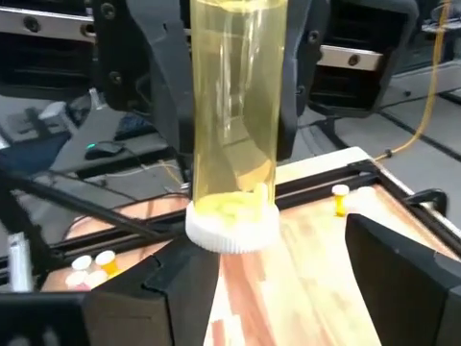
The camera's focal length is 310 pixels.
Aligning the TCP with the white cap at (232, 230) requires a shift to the left.
